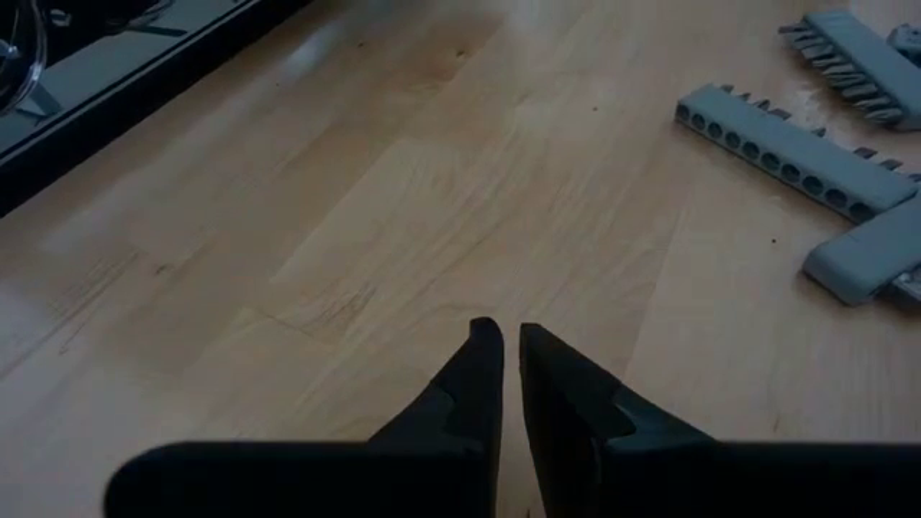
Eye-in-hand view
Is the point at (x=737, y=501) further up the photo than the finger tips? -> no
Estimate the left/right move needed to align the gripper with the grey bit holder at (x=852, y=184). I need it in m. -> right 0.120m
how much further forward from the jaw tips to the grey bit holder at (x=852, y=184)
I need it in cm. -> around 5.8cm
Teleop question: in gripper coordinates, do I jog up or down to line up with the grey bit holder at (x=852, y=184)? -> up
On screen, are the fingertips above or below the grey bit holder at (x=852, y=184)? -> below
